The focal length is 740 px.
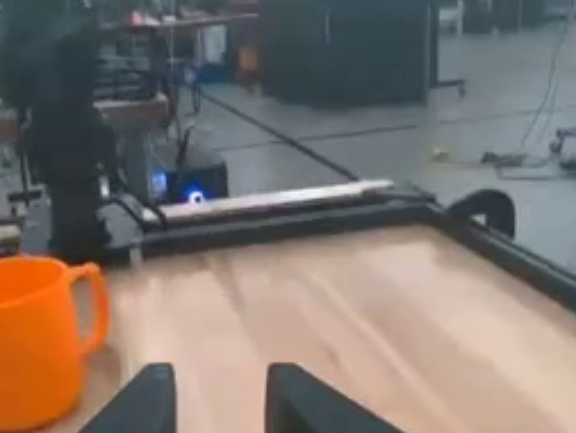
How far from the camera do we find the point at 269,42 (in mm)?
5122

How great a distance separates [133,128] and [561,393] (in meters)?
1.619

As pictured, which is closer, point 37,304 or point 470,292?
point 37,304

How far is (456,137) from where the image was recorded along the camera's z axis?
4645 millimetres

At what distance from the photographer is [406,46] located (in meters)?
5.197

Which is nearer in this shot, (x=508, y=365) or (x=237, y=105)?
(x=508, y=365)

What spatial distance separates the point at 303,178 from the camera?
3.907 m

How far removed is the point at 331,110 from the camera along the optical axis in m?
5.352

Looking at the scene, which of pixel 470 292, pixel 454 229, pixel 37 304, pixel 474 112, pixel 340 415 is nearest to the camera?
pixel 340 415

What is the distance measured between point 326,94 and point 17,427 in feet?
16.195

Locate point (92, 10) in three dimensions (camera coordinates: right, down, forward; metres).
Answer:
(-0.149, -0.157, 0.558)

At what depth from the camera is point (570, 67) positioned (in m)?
5.069

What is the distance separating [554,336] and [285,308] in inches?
7.72

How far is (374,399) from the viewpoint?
468mm

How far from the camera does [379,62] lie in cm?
520.9

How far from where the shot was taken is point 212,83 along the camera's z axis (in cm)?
524.7

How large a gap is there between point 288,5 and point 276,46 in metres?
0.268

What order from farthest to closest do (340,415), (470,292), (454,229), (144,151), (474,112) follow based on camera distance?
(474,112) → (144,151) → (454,229) → (470,292) → (340,415)

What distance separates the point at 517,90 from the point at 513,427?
4993mm

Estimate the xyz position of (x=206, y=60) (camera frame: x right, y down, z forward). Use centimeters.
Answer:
(-58.2, -106.9, 516.9)

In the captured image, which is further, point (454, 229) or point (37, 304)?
point (454, 229)

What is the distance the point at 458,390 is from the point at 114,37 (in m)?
0.351

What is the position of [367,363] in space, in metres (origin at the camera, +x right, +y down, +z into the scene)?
(0.052, 0.101, 0.515)
